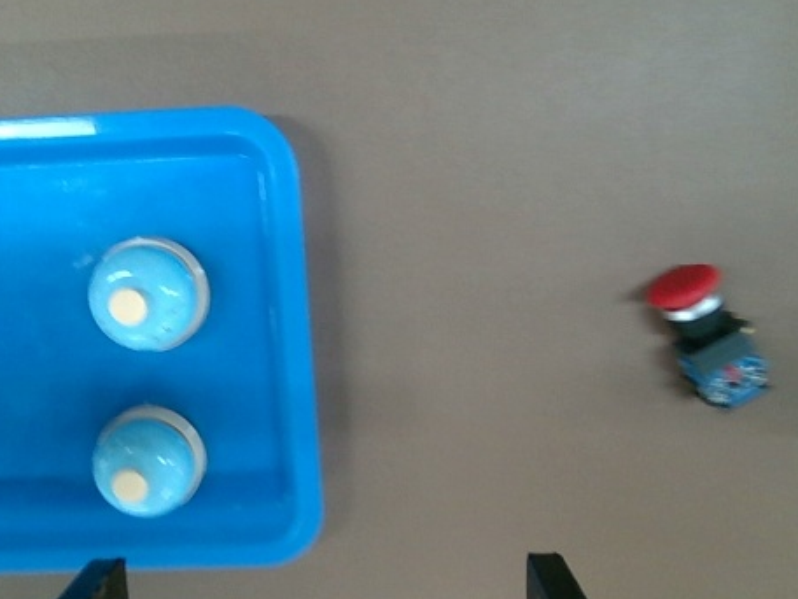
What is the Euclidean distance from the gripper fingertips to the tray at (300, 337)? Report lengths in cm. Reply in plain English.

The tray at (300, 337) lies roughly 21.3cm from the fingertips.

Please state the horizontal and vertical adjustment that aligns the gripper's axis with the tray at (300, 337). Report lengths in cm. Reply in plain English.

The alignment correction needed for the tray at (300, 337) in the end effector's frame is 2.6cm to the left and 2.7cm up.

